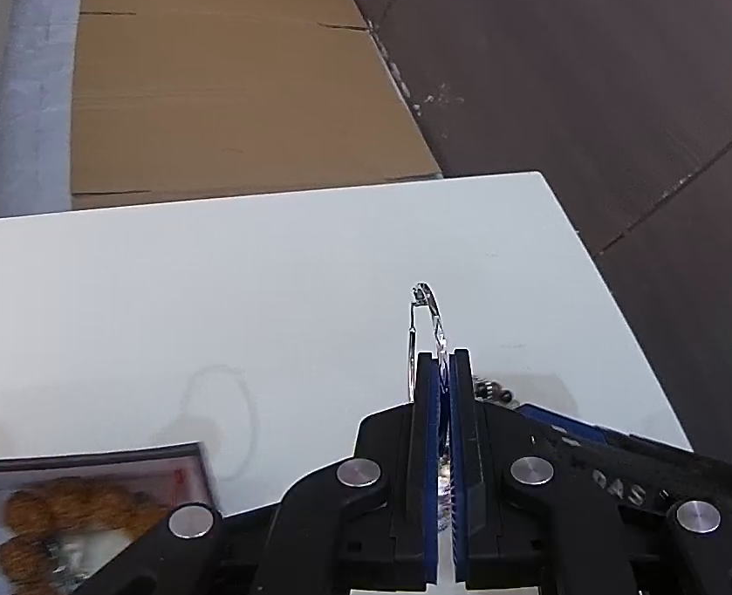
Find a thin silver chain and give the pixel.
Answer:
[427,324]

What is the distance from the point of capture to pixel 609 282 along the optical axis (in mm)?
765

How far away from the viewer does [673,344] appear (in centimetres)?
68.5

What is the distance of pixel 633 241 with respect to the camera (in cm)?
71.4

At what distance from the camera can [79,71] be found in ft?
2.650

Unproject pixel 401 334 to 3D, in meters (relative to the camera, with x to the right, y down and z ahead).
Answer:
(0.019, 0.020, 0.294)

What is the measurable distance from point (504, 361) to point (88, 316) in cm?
23.0

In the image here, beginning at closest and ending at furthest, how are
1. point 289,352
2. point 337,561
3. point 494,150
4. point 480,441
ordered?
point 337,561 → point 480,441 → point 289,352 → point 494,150

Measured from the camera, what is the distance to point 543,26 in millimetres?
773

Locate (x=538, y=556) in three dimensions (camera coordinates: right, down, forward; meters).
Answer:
(0.023, 0.038, 0.069)

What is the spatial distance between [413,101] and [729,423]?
2.872 ft

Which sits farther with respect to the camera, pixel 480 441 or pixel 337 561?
pixel 480 441

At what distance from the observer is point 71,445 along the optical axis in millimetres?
199

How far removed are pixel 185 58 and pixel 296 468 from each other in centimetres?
92.3

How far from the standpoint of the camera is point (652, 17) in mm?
605

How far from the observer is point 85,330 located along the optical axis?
22.3 centimetres

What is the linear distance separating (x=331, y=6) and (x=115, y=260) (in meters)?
1.168

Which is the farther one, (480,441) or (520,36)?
(520,36)
